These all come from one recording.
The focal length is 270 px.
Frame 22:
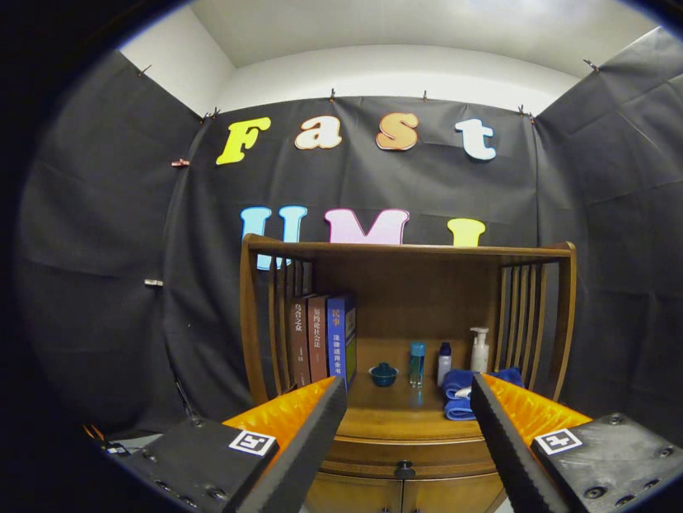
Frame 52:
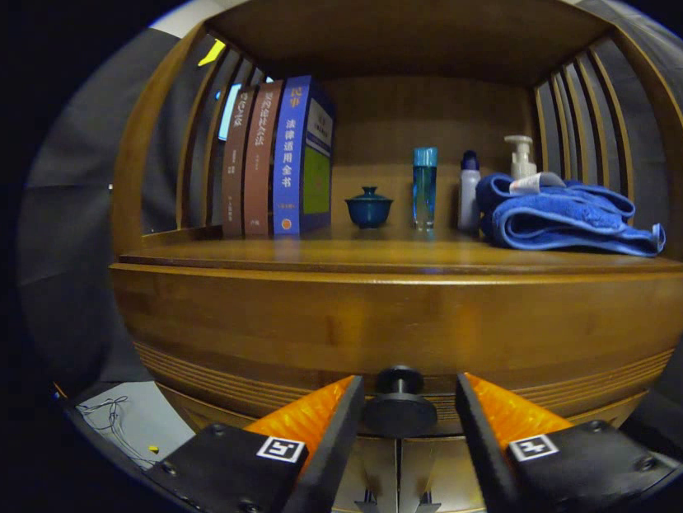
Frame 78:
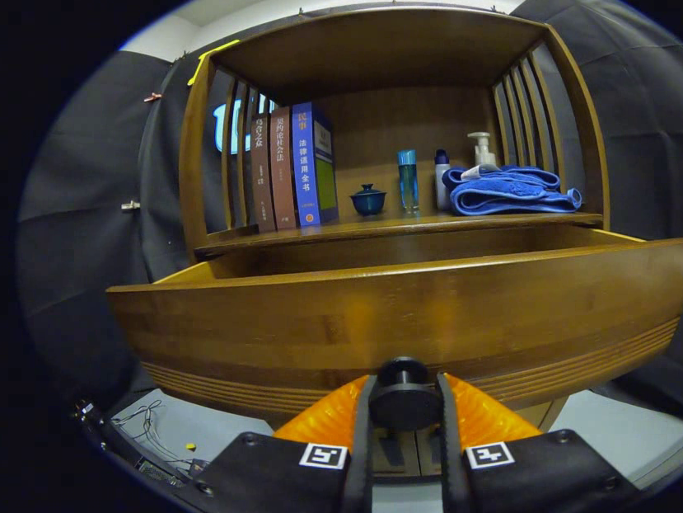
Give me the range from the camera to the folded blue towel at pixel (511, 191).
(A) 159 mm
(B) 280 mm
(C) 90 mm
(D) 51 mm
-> B
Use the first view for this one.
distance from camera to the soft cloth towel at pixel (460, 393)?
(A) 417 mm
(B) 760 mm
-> A
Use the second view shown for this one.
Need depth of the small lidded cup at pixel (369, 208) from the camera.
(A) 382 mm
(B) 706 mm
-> A
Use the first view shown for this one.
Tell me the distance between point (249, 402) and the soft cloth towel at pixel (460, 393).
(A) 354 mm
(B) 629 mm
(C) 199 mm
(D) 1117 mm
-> D
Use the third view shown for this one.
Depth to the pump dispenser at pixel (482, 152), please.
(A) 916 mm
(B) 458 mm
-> B
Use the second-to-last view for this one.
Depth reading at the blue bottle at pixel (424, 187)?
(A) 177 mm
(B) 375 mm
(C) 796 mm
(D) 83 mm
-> B
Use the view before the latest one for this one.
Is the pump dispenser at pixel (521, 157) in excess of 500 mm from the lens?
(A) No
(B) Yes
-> A
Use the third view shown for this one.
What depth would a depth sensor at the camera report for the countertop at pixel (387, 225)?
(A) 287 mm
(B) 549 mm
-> A
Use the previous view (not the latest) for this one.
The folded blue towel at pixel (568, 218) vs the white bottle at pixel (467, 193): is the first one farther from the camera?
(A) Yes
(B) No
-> B
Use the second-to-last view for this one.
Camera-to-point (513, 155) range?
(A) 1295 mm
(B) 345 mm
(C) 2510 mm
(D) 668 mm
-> B
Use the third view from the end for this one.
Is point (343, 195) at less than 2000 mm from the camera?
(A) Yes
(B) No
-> A
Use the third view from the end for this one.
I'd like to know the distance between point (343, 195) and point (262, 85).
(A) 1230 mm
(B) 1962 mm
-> A
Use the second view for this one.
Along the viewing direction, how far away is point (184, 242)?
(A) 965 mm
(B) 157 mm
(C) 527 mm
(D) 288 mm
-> D
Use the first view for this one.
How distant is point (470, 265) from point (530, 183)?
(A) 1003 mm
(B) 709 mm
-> B
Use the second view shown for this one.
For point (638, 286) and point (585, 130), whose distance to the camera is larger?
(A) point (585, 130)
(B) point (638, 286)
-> A
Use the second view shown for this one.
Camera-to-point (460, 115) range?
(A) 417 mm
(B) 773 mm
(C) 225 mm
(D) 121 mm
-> A
